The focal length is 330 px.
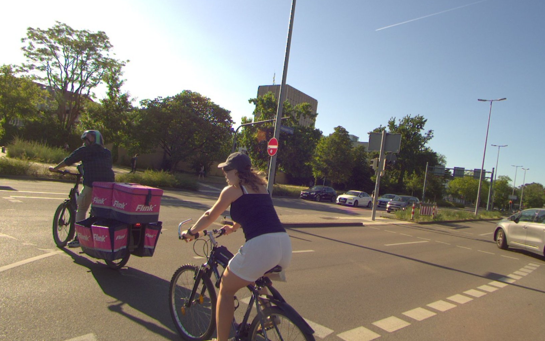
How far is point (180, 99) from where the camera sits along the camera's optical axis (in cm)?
3131

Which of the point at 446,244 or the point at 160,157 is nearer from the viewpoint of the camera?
the point at 446,244

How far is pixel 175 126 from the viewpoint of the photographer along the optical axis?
28.7 metres

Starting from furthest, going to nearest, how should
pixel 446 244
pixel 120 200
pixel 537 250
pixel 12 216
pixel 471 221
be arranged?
pixel 471 221
pixel 446 244
pixel 537 250
pixel 12 216
pixel 120 200

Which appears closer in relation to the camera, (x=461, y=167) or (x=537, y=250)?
(x=537, y=250)

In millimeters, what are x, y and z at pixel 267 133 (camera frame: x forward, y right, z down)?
(42163, -526, -4545)

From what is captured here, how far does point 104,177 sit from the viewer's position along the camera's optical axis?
186 inches

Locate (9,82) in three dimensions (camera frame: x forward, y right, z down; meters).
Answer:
(48.30, -36.26, -11.67)

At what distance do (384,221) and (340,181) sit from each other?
44.0 metres

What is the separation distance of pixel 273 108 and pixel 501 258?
112ft

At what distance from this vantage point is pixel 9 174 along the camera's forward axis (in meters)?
17.5

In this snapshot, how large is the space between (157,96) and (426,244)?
2646cm

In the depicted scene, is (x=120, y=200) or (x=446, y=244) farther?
(x=446, y=244)

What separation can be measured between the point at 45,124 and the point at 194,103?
89.8 feet

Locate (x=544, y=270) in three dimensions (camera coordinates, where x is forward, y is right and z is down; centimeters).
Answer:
(853, 737, 260)

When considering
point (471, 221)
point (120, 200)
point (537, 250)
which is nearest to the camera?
point (120, 200)

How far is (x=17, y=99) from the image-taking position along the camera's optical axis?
47381 millimetres

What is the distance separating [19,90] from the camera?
49604mm

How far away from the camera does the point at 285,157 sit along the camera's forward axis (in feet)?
130

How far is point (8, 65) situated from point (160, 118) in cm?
3413

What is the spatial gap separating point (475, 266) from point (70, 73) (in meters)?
51.5

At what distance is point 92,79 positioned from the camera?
45.1 metres

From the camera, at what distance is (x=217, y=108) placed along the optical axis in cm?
3084
